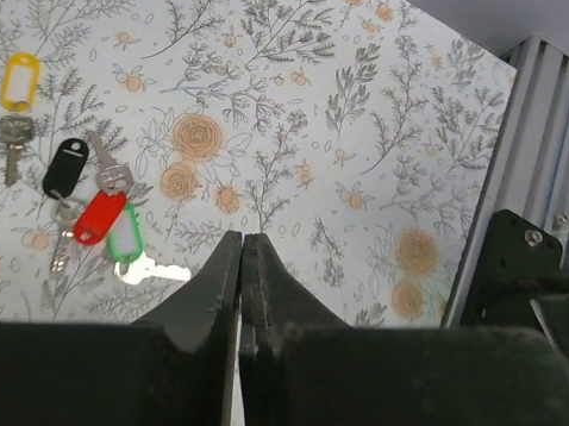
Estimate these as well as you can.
Question: The yellow tag less wide than 0.04 m?
[A] No
[B] Yes
Answer: [B] Yes

Question: Tell me how far it is between the red key @ 97,220 and the yellow tag @ 23,71.
[A] 0.08 m
[B] 0.20 m
[C] 0.05 m
[D] 0.13 m
Answer: [D] 0.13 m

Question: need width of the red key
[A] 0.05 m
[B] 0.20 m
[C] 0.02 m
[D] 0.10 m
Answer: [C] 0.02 m

